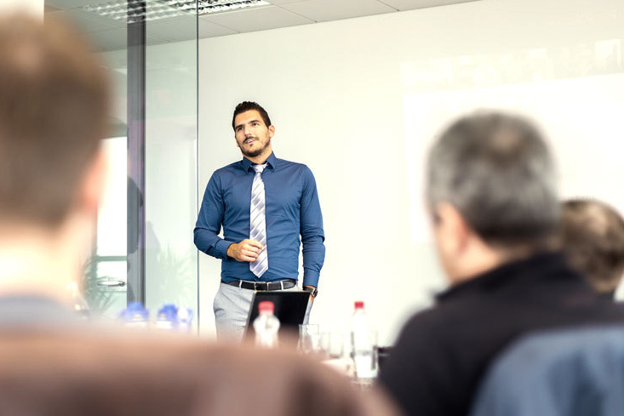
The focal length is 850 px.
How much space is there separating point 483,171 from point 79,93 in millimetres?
737

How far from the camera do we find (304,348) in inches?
106

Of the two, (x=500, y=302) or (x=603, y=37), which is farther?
(x=603, y=37)

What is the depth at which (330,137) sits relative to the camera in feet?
22.1

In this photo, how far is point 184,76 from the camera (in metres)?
4.01

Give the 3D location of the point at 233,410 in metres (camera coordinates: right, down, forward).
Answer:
(-0.05, 0.13, 0.57)

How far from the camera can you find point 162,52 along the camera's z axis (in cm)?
395

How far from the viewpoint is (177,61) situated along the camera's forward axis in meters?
3.99

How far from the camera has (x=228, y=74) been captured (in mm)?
7126

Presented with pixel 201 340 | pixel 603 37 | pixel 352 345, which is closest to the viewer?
pixel 201 340

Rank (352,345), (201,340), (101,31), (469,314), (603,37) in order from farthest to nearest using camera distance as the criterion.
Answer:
(603,37)
(101,31)
(352,345)
(469,314)
(201,340)

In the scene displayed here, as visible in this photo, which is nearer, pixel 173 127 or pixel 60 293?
pixel 60 293

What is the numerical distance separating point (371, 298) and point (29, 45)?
592 centimetres

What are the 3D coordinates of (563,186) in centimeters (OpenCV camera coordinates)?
(176, -15, 591)

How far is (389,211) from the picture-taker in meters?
6.47

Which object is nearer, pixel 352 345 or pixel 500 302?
pixel 500 302

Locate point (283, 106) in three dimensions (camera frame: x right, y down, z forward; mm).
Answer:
(-227, -821, 6908)

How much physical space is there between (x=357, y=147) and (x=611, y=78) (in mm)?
1926

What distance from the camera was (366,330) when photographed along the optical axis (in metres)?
2.82

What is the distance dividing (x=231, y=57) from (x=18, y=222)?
21.7ft

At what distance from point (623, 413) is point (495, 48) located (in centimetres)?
543

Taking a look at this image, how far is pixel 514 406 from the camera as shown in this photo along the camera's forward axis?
957 mm

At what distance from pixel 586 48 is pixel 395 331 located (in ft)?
8.06
